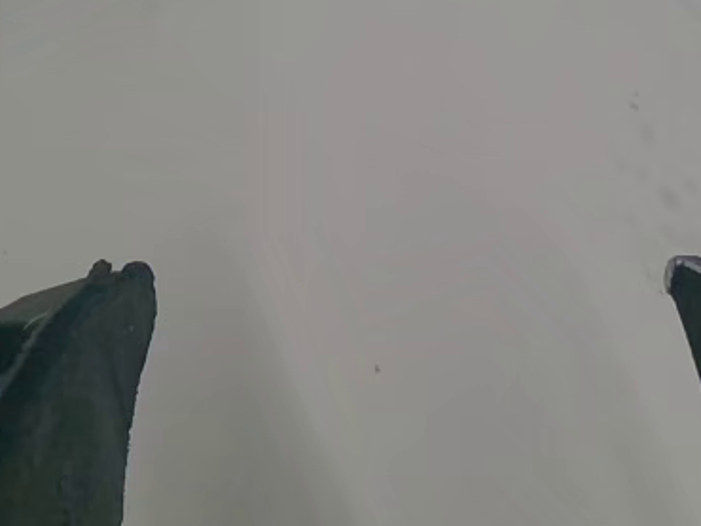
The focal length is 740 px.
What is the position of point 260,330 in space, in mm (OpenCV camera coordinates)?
(-20, 15, 170)

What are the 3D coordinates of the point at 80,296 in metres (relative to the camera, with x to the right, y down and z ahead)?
(-0.029, 0.003, 0.082)

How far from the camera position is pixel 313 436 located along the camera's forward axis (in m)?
0.163

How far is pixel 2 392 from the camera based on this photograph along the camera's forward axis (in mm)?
64

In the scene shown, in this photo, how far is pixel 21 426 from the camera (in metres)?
0.063

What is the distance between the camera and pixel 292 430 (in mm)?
161

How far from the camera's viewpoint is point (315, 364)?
172 mm

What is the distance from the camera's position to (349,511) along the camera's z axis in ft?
0.515

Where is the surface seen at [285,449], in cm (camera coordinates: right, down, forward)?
(-1.3, 3.8, 15.8)

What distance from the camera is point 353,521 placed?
15.6 centimetres

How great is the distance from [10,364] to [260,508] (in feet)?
0.300

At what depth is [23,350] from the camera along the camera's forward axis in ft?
0.225

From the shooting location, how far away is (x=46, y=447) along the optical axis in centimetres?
6.7
